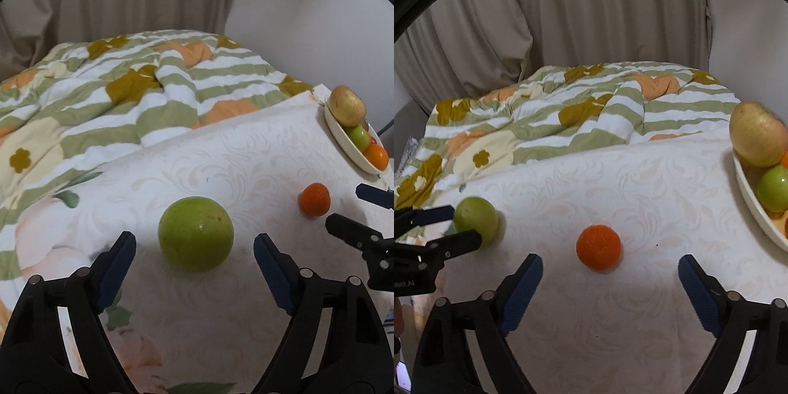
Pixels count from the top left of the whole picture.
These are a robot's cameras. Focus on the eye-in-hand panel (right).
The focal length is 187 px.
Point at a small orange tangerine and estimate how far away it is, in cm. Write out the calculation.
Position in the image: (599, 247)
Edge pixels: (575, 248), (623, 248)
Span in pixels = 623 − 575 = 48 px
Real span ≈ 3.7 cm
Distance = focal length × real span / span in pixels = 187 × 3.7 / 48 = 14.4 cm
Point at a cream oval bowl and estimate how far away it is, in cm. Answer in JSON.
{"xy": [758, 209], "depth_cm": 12.8}
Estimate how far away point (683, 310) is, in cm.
12.8
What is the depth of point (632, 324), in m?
0.127
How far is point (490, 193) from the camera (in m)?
0.213
